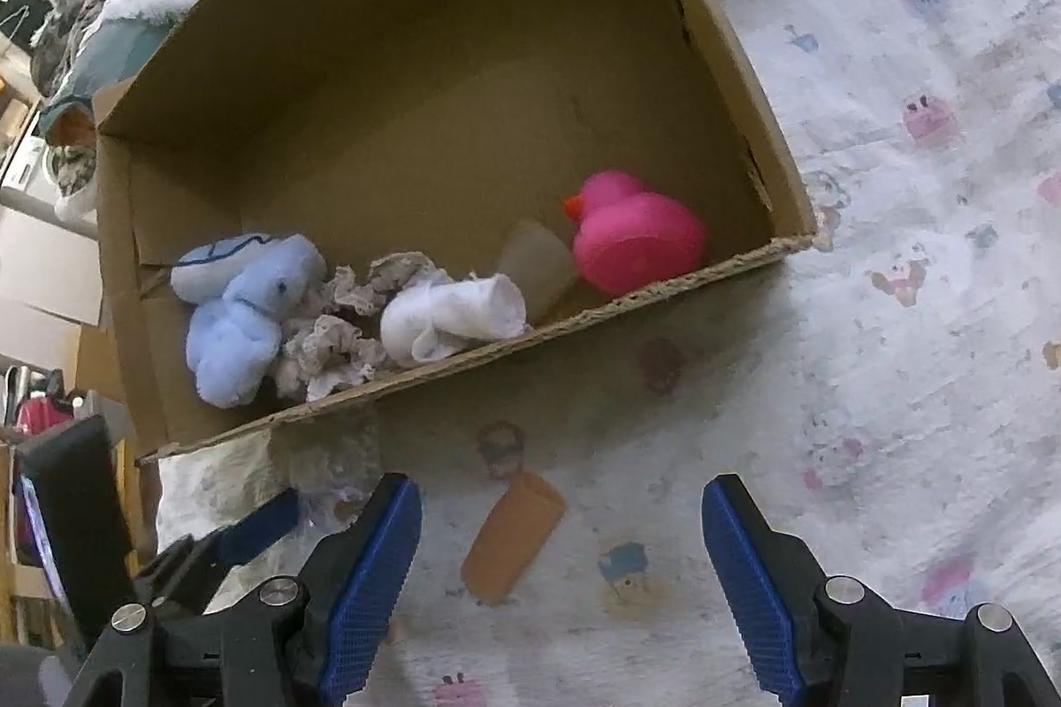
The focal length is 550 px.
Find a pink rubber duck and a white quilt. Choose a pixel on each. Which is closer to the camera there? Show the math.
Pink rubber duck: at (636, 239), depth ≈ 17.3 cm
White quilt: at (974, 254), depth ≈ 15.1 cm
Compare the depths: 15.1 < 17.3
Closer to the camera: white quilt
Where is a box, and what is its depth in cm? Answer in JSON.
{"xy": [483, 23], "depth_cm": 22.5}
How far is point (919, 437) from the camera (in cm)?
13.3
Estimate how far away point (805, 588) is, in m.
0.076
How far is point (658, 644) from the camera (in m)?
0.158
